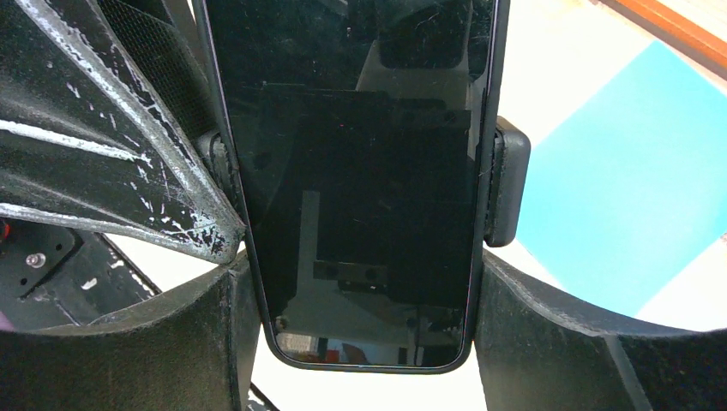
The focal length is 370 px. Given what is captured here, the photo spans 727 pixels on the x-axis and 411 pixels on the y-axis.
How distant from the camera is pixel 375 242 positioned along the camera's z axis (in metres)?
0.110

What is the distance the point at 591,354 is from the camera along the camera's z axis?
0.215 ft

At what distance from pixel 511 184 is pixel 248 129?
0.239ft

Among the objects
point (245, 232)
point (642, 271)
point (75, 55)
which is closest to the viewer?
point (75, 55)

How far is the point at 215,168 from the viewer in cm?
10.2

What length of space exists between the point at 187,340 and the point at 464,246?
0.075 metres

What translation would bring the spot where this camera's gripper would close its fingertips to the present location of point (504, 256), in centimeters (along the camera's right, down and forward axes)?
(11.9, 2.4, 17.5)

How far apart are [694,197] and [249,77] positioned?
388 mm

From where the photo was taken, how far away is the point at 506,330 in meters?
0.106

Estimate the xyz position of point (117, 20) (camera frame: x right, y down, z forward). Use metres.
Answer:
(-0.073, -0.055, 0.106)

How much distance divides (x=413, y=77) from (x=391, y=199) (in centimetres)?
3.2

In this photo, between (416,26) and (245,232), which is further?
(245,232)

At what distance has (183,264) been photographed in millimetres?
336

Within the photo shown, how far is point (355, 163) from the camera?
100mm

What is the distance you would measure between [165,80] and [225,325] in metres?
0.076

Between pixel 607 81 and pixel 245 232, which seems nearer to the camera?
pixel 245 232

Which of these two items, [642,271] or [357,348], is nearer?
[357,348]

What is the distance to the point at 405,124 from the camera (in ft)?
0.310

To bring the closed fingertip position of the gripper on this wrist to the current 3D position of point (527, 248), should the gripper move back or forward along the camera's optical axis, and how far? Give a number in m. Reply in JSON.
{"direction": "forward", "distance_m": 0.175}

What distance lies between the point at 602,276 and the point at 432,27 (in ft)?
1.020

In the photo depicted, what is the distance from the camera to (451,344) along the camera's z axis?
12.4 centimetres

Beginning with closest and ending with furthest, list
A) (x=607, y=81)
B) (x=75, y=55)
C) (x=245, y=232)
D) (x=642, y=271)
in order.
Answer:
(x=75, y=55) → (x=245, y=232) → (x=642, y=271) → (x=607, y=81)

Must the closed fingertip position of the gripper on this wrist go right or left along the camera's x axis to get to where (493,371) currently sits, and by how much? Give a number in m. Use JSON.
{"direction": "right", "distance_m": 0.040}

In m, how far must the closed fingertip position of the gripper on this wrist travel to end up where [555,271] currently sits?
0.236

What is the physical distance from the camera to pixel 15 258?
333 millimetres

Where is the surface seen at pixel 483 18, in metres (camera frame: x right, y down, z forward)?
(0.025, -0.043, 0.083)

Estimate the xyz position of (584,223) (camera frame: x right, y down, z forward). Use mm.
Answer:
(188, 11, 325)
